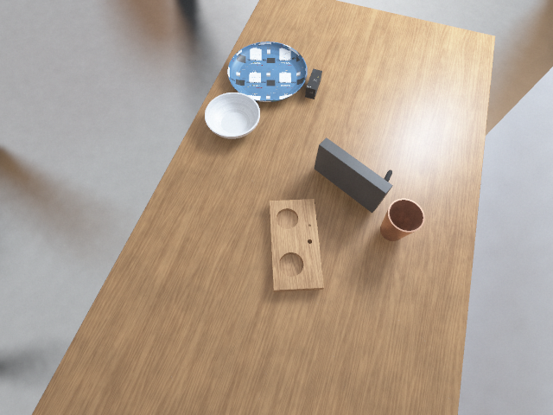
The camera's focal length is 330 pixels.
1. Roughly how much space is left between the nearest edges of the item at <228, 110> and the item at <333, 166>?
about 0.171 m
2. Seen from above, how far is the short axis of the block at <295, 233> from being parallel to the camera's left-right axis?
about 4 degrees
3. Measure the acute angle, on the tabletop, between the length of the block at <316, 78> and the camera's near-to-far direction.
about 17 degrees
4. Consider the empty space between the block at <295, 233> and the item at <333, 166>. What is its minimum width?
about 0.070 m
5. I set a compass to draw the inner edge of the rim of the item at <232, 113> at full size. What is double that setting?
about 0.130 m
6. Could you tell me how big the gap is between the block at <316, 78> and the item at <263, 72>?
about 0.010 m
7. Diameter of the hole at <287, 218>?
about 0.048 m
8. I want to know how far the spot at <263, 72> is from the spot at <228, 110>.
about 0.162 m
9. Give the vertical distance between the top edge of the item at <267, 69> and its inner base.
about 0.020 m
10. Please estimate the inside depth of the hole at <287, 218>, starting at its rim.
about 0.012 m
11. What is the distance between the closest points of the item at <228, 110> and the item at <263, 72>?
about 0.009 m
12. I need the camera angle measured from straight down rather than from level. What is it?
about 24 degrees
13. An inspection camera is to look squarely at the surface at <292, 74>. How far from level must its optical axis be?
about 89 degrees
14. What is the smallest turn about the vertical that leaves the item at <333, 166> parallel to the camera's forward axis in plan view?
about 48 degrees
